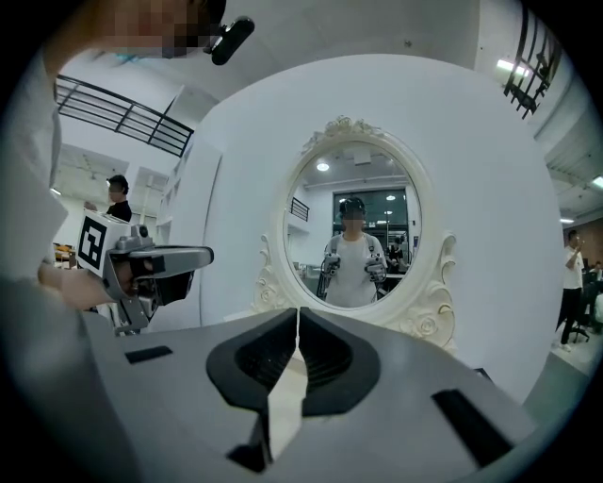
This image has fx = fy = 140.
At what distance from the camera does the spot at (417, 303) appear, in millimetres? 277 millimetres.
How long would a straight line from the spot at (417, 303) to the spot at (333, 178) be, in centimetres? 46.3 centimetres.
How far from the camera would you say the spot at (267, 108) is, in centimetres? 76.4 centimetres.
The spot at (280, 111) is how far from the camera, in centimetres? 67.7 centimetres.
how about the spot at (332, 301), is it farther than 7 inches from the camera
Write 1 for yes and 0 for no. 1
